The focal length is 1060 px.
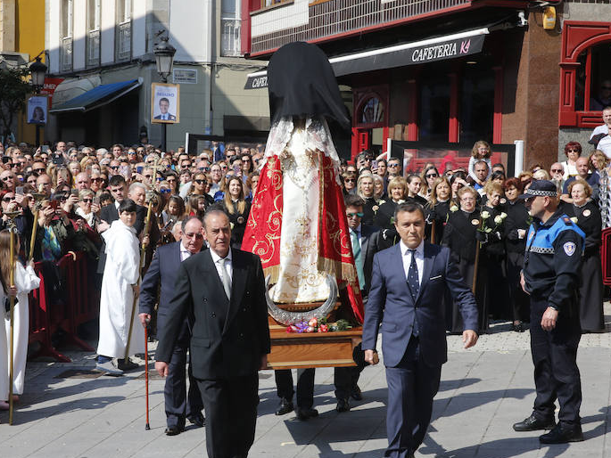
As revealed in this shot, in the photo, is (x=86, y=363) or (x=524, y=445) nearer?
(x=524, y=445)

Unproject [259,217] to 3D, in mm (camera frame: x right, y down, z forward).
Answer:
(-361, -87, 8275)

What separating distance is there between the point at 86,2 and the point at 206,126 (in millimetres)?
8203

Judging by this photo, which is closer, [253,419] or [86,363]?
[253,419]

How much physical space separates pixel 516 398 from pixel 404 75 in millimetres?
15004

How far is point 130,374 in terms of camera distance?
35.4 ft

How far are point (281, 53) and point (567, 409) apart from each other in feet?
11.4

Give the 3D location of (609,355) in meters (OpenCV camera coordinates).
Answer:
(3.15, 1.31, 11.11)

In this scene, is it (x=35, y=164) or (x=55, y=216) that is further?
(x=35, y=164)

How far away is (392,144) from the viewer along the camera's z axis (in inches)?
670

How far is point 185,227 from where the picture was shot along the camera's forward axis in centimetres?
854

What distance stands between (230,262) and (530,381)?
13.4ft

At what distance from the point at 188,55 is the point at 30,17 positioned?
1417 centimetres

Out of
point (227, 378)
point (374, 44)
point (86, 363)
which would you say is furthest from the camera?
point (374, 44)

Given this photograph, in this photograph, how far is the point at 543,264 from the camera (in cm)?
795

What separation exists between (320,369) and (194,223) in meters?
2.95

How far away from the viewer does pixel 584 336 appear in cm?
1247

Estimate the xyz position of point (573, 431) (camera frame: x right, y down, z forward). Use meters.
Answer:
(1.91, 1.45, 7.67)

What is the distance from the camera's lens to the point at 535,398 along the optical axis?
866 cm

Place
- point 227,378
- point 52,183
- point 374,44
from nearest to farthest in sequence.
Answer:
1. point 227,378
2. point 52,183
3. point 374,44

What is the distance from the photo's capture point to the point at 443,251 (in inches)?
282

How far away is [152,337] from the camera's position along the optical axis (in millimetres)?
12654

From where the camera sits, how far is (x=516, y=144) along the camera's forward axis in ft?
55.3
